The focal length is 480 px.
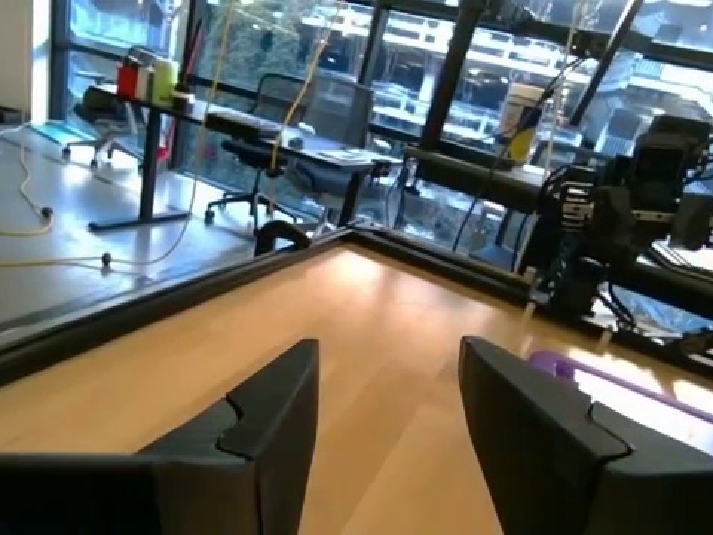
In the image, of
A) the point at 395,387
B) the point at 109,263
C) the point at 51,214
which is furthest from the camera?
the point at 51,214

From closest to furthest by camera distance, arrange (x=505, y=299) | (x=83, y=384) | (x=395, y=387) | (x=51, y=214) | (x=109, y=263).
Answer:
(x=83, y=384) < (x=395, y=387) < (x=505, y=299) < (x=109, y=263) < (x=51, y=214)

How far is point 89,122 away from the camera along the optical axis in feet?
10.395

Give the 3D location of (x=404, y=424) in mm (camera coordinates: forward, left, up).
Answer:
(394, -39, -128)

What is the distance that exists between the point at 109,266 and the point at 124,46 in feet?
7.907

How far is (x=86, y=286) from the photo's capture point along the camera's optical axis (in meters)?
1.977

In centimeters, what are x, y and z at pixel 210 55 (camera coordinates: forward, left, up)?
(333.4, 103.2, 148.8)

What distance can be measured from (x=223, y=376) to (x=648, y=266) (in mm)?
812

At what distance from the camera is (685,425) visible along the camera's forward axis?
51.3 cm

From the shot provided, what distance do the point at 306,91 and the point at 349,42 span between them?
1.923ft

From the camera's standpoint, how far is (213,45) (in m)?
3.311

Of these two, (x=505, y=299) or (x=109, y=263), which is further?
(x=109, y=263)

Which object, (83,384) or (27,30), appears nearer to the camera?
(83,384)

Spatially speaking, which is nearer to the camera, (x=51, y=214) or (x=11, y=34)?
(x=51, y=214)

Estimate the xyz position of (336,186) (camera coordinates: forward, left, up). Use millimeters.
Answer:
(2415, 104, 405)

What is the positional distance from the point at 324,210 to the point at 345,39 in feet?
4.014

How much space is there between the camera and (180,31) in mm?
3552

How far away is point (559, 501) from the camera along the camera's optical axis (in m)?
0.065

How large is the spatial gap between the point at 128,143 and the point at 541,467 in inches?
156.88

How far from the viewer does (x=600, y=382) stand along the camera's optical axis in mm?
558

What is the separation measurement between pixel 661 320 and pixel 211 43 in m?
3.354

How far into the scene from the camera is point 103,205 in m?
2.882

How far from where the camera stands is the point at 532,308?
721 mm
